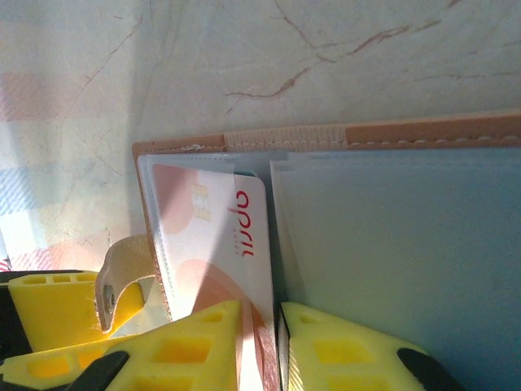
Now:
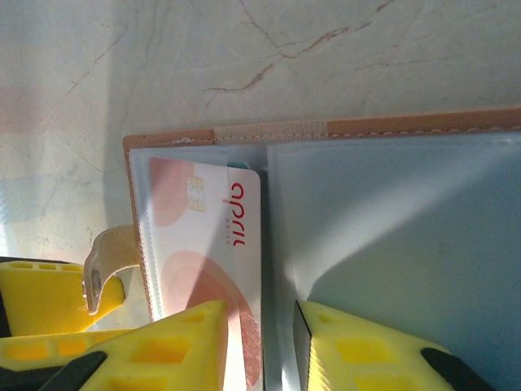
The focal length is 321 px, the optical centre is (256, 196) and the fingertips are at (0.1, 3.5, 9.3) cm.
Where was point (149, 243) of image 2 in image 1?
[162, 252]
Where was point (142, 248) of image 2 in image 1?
[156, 257]
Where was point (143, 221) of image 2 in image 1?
[155, 229]
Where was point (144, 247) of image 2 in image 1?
[158, 255]
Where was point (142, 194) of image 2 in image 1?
[151, 202]
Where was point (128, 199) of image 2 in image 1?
[140, 207]
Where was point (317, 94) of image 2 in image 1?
[363, 108]
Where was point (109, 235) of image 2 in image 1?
[122, 247]
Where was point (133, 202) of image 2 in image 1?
[145, 211]
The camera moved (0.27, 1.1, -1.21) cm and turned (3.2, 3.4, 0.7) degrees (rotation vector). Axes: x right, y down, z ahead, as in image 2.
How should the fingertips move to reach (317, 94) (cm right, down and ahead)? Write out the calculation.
In image 1: (363, 108)
Lens distortion: small
Corrected for the turn = (363, 108) rotated by (-3.2, -3.4, -0.7) degrees = (340, 127)
Shift in y = 127 - 94 = 33 px
Pixels from centre = 127 - 196 = -69 px
Depth = (focal length * move down - pixels from centre * move ahead) / shift = (321 * 1.1 - (-69) * (-1.21)) / 33 = (353.1 - 83.49) / 33 = 269.61 / 33 = 8.2 cm
Right of the camera = (x - centre x) * depth / focal length = (317 - 256) * 8.2 / 321 = 1.6 cm
Down from the camera = (y - centre y) * depth / focal length = (94 - 196) * 8.2 / 321 = -2.6 cm
From the fingertips = (right, down, depth) - fingertips = (1.6, -2.6, 8.2) - (0.1, 3.5, 9.3) = (1.5, -6.1, -1.1) cm
If I closed now, would that point be between the fingertips? no
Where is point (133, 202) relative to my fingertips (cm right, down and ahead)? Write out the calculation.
In image 1: (145, 211)
Lens distortion: small
Corrected for the turn = (145, 211) rotated by (-3.2, -3.4, -0.7) degrees = (123, 231)
Shift in y = 231 - 202 = 29 px
Pixels from centre = 231 - 196 = 35 px
Depth = (focal length * move down - pixels from centre * move ahead) / shift = (321 * 1.1 - 35 * (-1.21)) / 29 = (353.1 - (-42.35)) / 29 = 395.45 / 29 = 13.6 cm
Right of the camera = (x - centre x) * depth / focal length = (133 - 256) * 13.6 / 321 = -5.2 cm
Down from the camera = (y - centre y) * depth / focal length = (202 - 196) * 13.6 / 321 = 0.3 cm
From the fingertips = (right, down, depth) - fingertips = (-5.2, 0.3, 13.6) - (0.1, 3.5, 9.3) = (-5.3, -3.2, 4.3) cm
If I closed now, would that point be between the fingertips? no
